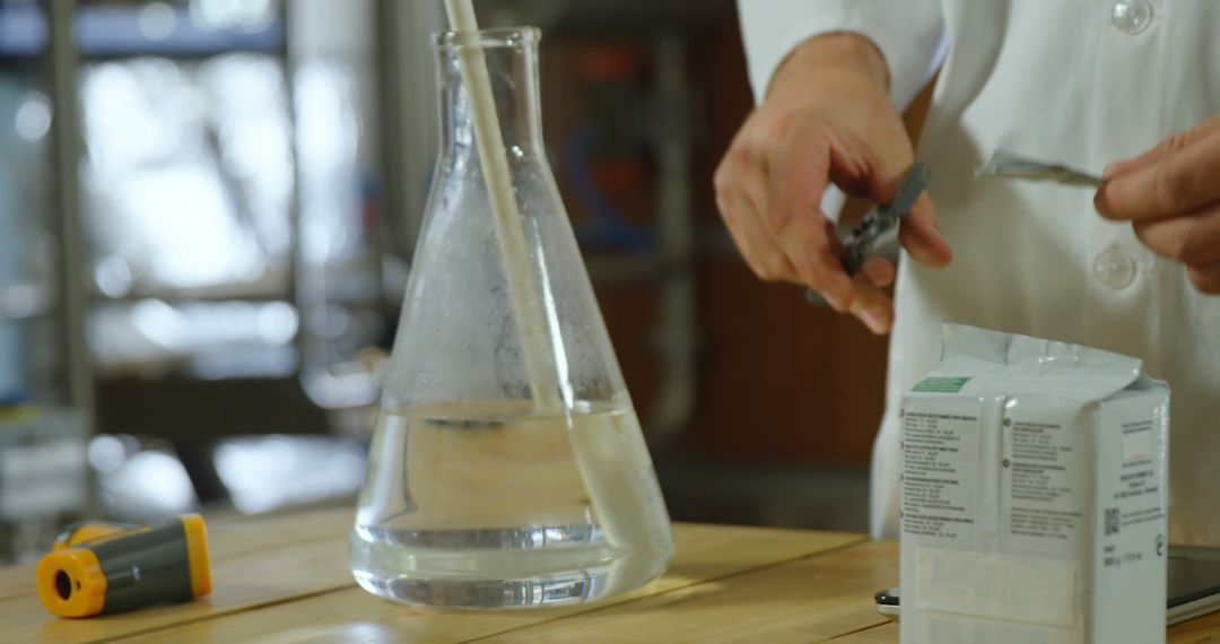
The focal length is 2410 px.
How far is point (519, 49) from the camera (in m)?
1.185
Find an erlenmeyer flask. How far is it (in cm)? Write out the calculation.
Position in the image: (486, 399)
Edge pixels: (486, 33), (515, 603)
Span in the image = sqrt((515 - 486)**2 + (603 - 33)**2) = 571 px
True span ~ 28.0 cm
Depth = focal length * true span / span in the image = 2410 * 28.0 / 571 = 118.2 cm
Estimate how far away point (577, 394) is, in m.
1.180
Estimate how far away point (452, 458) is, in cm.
115.8
